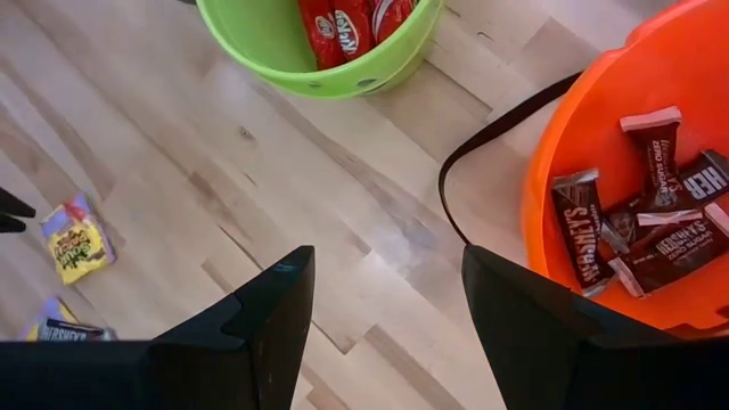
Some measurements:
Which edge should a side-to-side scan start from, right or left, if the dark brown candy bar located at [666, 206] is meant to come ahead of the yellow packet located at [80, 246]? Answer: right
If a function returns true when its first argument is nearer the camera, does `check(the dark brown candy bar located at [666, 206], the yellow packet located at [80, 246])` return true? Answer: yes
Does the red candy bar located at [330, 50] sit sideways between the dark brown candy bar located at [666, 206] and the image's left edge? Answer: yes
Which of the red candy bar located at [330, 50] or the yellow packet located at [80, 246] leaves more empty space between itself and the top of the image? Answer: the yellow packet
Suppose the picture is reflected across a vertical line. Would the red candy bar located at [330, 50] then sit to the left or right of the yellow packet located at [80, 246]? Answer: left
